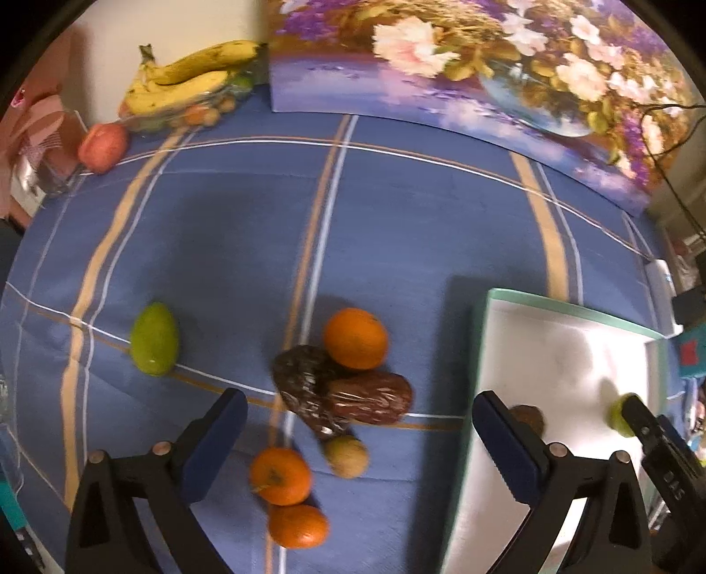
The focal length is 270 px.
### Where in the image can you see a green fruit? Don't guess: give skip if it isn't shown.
(154,338)

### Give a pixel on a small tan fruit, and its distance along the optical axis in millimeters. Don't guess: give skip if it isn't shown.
(346,455), 129 mm

